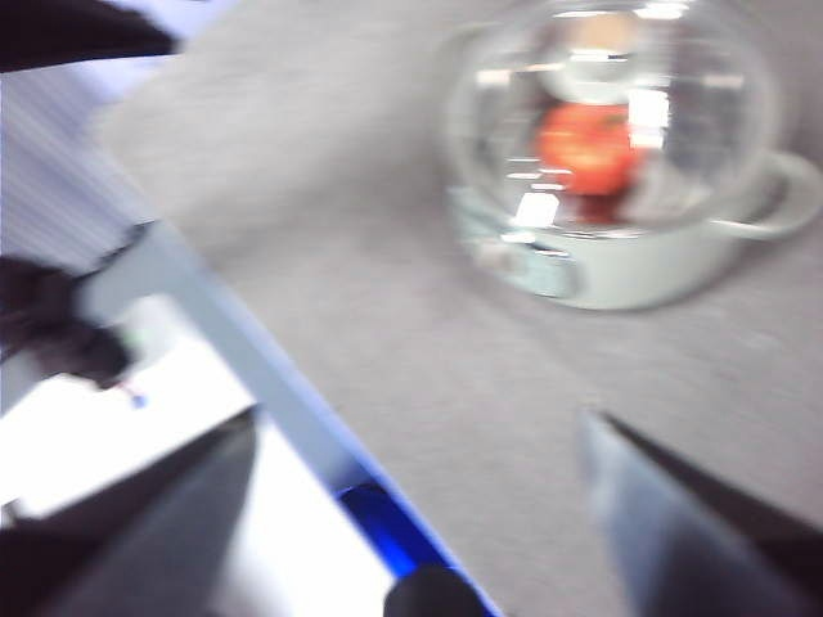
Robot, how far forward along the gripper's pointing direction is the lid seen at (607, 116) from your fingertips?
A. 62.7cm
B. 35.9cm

B. 35.9cm

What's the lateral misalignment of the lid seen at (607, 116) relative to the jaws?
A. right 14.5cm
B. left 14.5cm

A. right 14.5cm

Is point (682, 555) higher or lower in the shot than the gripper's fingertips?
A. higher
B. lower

B. lower

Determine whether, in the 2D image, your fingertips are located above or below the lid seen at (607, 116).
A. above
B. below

B. below

